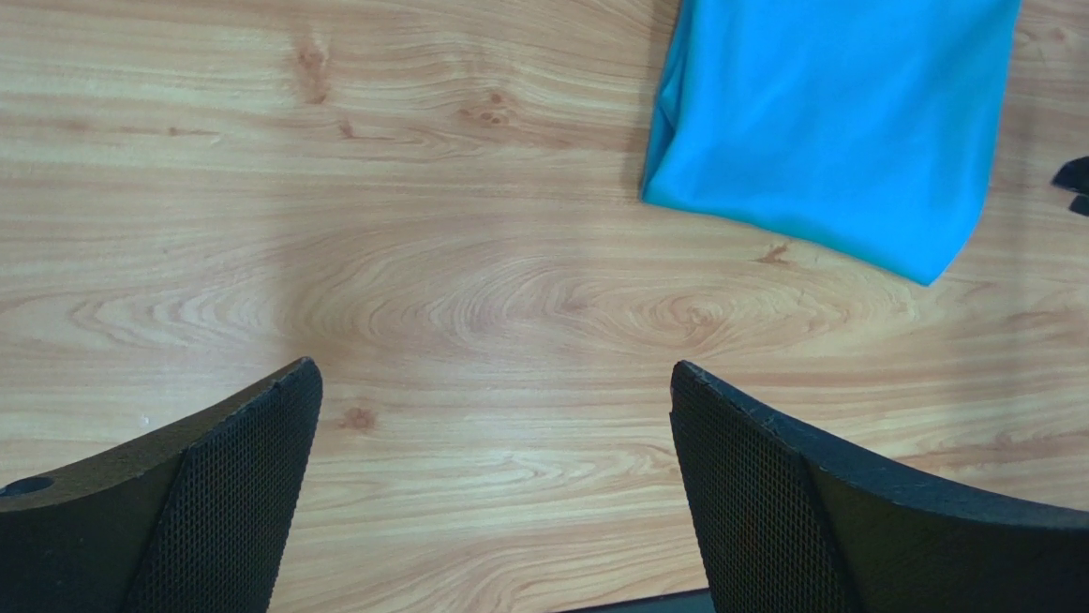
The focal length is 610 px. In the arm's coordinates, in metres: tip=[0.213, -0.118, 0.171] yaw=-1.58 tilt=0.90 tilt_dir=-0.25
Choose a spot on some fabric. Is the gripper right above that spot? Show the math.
Fabric: at (832, 82)
Spot straight below the gripper: (401, 330)
Error right in the picture ≈ 0.246 m
Error up in the picture ≈ 0.143 m
Picture right, in the arm's axes = (cos(yaw), sin(yaw)) = (cos(-1.58), sin(-1.58)) = (-0.009, -1.000)
Picture up, in the arm's axes = (-sin(yaw), cos(yaw)) = (1.000, -0.009)
Move = error right × picture right + error up × picture up = 0.246 × (-0.009, -1.000) + 0.143 × (1.000, -0.009) = (0.141, -0.247) m
New position = tip + move = (0.213, -0.118) + (0.141, -0.247) = (0.354, -0.365) m
Length of the move = √(0.141² + (-0.247)²) = 0.284 m
Lined up (within 0.02 m)? 0.284 ≥ 0.02, so no
